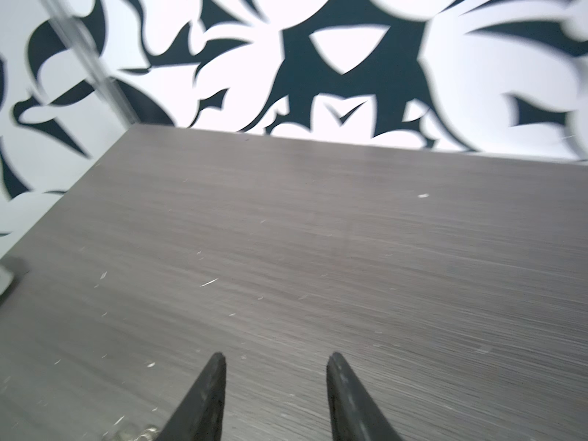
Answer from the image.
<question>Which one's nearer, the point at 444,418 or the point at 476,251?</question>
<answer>point at 444,418</answer>
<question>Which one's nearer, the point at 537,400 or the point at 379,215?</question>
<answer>point at 537,400</answer>
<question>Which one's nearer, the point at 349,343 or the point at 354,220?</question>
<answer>point at 349,343</answer>
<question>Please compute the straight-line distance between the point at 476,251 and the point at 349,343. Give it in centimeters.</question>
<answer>21.2</answer>
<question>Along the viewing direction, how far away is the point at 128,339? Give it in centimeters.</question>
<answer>32.1</answer>
